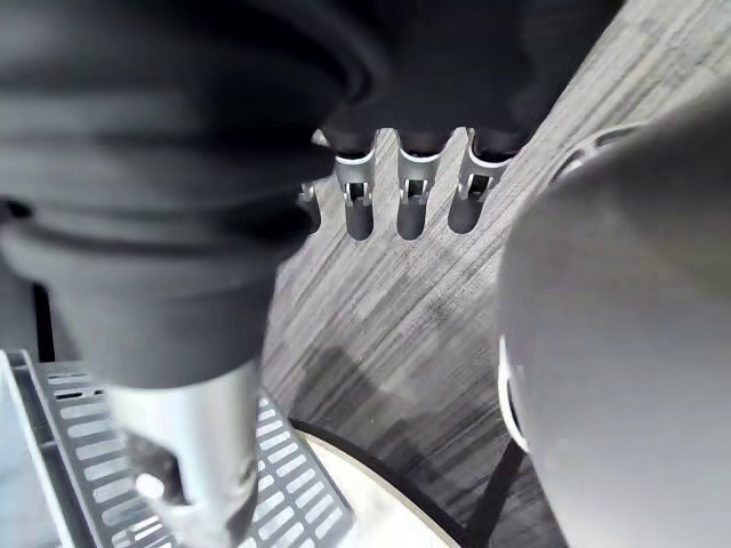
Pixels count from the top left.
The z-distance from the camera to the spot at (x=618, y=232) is 9.7cm.
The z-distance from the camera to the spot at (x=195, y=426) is 6.9cm.
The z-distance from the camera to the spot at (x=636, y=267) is 9.1cm.
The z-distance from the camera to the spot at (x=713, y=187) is 8.2cm.
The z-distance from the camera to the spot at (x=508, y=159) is 11.8cm.
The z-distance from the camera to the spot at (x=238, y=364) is 6.8cm.
